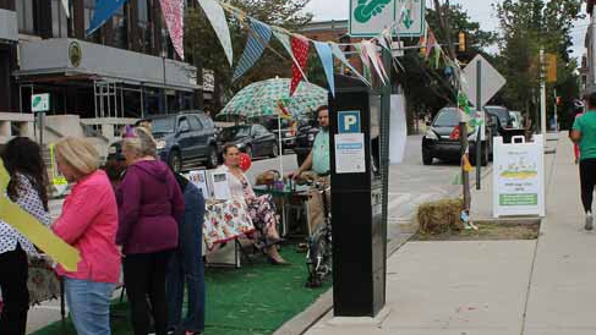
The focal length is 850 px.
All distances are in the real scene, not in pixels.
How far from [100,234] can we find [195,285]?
2.15 meters

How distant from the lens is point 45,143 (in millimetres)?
29359

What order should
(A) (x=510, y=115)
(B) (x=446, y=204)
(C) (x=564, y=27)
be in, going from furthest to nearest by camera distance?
(C) (x=564, y=27) → (A) (x=510, y=115) → (B) (x=446, y=204)

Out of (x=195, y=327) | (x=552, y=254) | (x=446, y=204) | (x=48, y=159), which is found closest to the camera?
(x=195, y=327)

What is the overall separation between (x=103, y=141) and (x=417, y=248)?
63.7ft

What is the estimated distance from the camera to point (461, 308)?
732 centimetres

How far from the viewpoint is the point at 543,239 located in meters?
11.0

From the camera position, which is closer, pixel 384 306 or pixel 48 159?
pixel 384 306

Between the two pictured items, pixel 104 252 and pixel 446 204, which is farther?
pixel 446 204

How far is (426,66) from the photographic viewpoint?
567 inches

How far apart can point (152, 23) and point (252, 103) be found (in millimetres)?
33706

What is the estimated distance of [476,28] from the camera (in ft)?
236

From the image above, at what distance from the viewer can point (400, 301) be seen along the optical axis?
7.80m

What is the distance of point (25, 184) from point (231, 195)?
404 cm

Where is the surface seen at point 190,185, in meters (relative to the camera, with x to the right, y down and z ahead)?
(-0.89, 0.15, 7.06)

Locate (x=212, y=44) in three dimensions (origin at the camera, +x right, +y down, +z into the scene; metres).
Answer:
(-4.06, -5.84, 40.23)

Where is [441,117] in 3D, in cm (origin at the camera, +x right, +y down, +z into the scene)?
(474, -164, 2779)

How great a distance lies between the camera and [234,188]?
9756 millimetres

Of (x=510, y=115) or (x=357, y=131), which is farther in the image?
(x=510, y=115)

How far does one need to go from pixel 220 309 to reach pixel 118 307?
969mm

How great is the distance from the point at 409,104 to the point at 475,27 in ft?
34.5

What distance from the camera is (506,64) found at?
3528 cm

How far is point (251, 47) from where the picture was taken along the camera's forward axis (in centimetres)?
764
